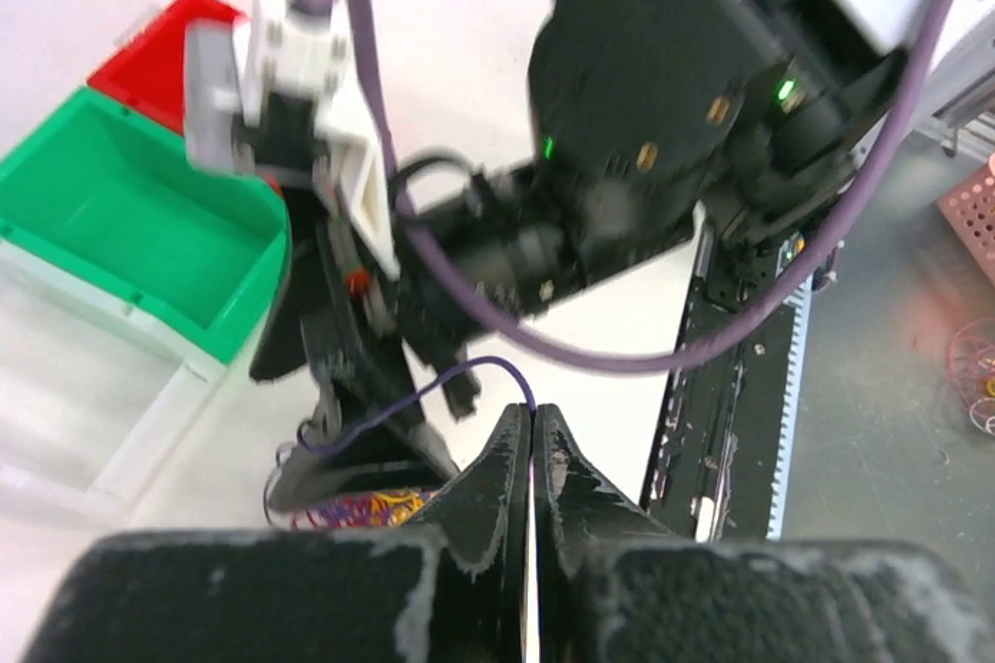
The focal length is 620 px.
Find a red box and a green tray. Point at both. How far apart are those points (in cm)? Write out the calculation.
Red box: at (139, 79), depth ≈ 45.8 cm
Green tray: at (165, 231), depth ≈ 48.8 cm
Offset in the image plane ≈ 10.9 cm
Depth offset = 48.8 - 45.8 = 3.0 cm
Total distance = √(offset in the image plane² + depth offset²) = √(10.9² + 3.0²) = 11.3 cm
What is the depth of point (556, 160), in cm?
16.5
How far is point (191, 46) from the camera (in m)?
0.161
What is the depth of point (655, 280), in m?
0.601
